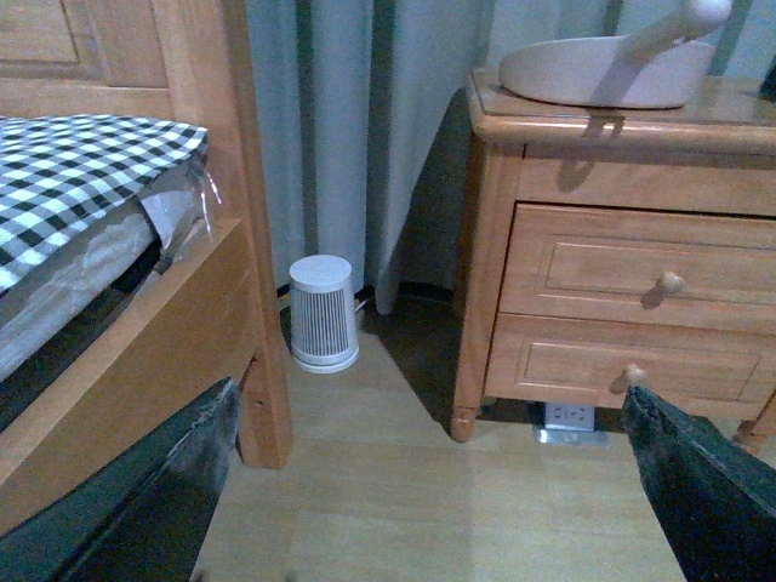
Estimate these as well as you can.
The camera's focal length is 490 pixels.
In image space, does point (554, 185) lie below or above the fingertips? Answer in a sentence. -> In the picture, point (554, 185) is above the fingertips.
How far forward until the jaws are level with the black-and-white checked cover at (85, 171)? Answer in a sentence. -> I'd say 23.2 cm.
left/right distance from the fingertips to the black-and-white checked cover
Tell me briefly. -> 20.6 cm to the left, more or less.
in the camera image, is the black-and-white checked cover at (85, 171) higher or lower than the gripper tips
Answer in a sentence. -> The black-and-white checked cover at (85, 171) is higher in the camera image.
